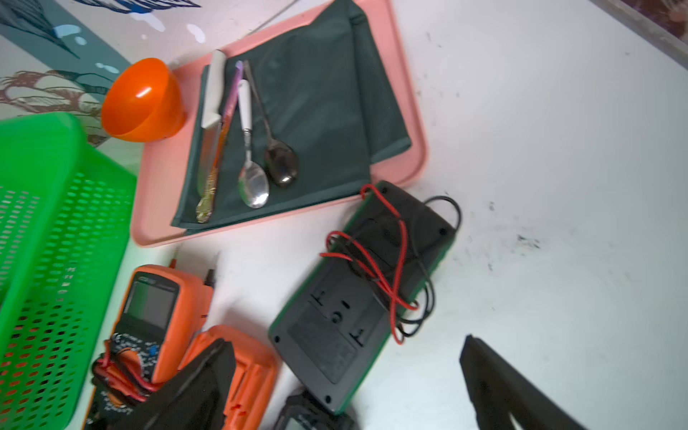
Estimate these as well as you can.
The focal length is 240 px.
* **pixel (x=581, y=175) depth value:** 20.5 cm.
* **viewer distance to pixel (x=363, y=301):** 19.8 cm.
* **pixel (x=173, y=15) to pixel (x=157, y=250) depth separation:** 5.7 cm.
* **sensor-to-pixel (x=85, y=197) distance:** 26.5 cm.
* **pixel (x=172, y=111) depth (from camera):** 32.7 cm.
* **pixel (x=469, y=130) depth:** 24.2 cm.
